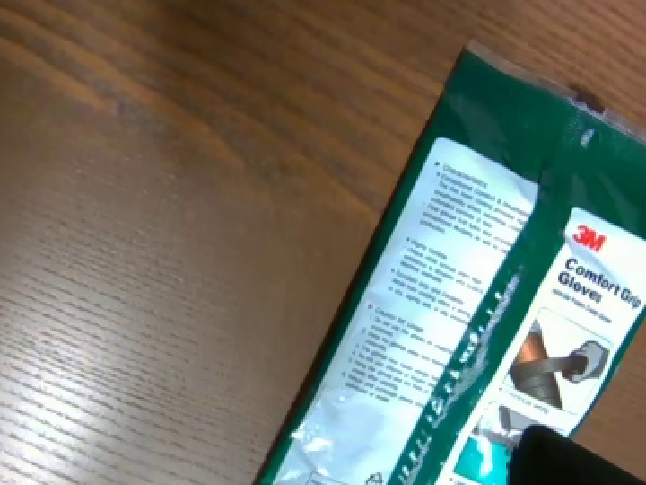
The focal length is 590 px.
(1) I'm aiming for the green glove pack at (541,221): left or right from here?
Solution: right
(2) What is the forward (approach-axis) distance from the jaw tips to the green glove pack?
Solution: about 16.2 cm
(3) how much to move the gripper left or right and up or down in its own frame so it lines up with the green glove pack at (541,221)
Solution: right: 13.0 cm and down: 2.7 cm
